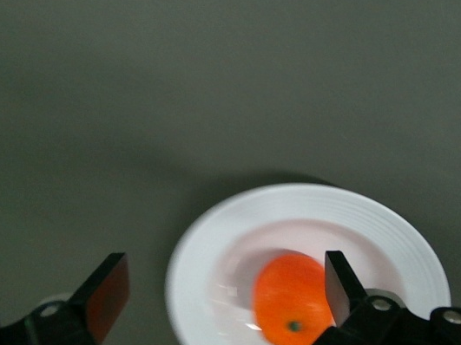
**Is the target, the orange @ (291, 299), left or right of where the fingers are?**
right

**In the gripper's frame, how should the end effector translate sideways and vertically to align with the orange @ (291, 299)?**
right by 4 centimeters, down by 6 centimeters

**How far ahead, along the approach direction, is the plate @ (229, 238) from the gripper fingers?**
10 centimeters

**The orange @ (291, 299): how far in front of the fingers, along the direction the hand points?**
8 centimeters

